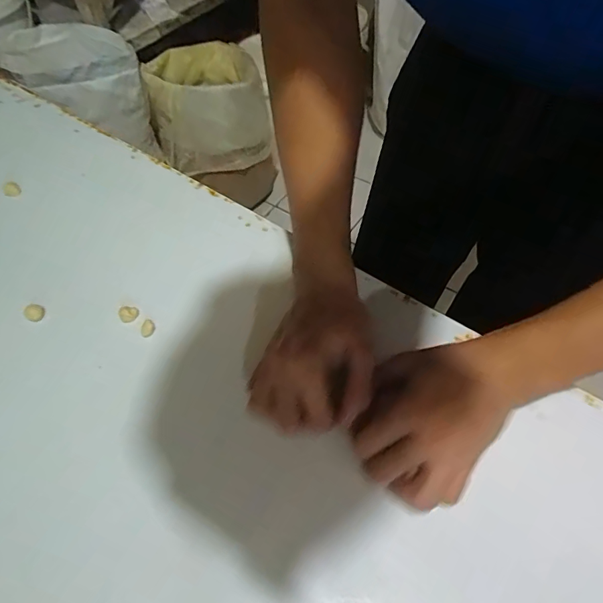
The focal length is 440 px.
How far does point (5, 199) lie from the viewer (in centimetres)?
81.9

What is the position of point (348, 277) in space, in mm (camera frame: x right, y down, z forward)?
(41, -21, 379)

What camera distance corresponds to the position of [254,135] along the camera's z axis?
1.396 metres

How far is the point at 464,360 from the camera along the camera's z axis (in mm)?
330

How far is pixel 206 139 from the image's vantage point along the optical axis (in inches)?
53.95

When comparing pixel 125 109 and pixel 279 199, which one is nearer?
pixel 125 109

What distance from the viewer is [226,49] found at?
1.511 metres

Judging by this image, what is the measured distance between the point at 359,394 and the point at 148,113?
1170 mm

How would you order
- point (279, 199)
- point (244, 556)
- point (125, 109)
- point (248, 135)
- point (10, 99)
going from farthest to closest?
point (279, 199), point (248, 135), point (125, 109), point (10, 99), point (244, 556)

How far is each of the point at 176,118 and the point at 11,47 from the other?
43.9cm

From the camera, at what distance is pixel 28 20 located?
48.43 inches

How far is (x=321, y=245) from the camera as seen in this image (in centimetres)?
37.6

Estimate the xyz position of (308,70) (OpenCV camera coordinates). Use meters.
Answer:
(0.006, -0.183, 0.345)

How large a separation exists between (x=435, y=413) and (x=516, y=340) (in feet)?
0.282

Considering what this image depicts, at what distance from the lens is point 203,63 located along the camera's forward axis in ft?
4.828

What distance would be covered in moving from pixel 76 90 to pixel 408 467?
1.217 meters

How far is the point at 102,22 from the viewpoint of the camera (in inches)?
47.72

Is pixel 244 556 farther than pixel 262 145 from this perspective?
No

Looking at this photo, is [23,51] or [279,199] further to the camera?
[279,199]

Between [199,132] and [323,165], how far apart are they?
1.115 m

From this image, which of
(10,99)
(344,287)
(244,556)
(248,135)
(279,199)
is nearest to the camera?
(244,556)

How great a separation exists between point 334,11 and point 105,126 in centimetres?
93.2

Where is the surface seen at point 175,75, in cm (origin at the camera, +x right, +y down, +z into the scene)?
(-40.9, -73.6, 141.9)
